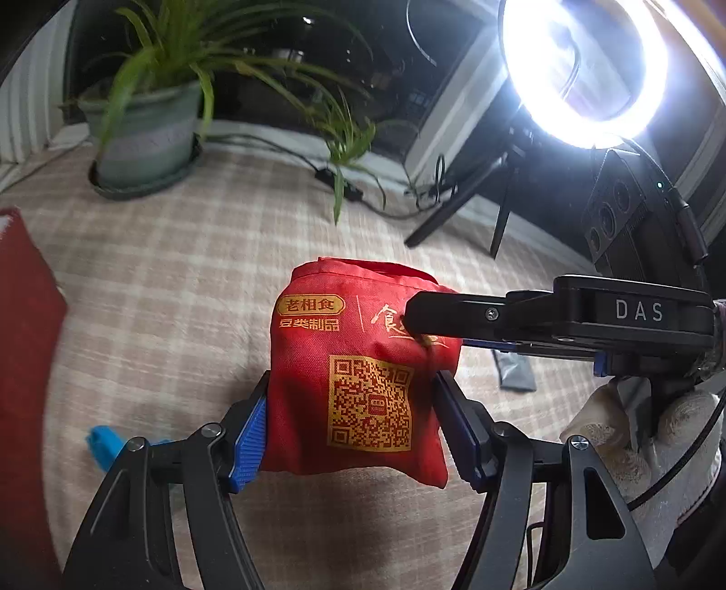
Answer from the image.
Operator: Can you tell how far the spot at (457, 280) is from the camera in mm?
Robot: around 321 mm
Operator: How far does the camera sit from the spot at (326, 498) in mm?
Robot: around 142 mm
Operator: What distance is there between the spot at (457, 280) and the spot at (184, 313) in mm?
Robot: around 288 mm
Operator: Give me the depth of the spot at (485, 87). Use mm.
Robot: around 262 mm
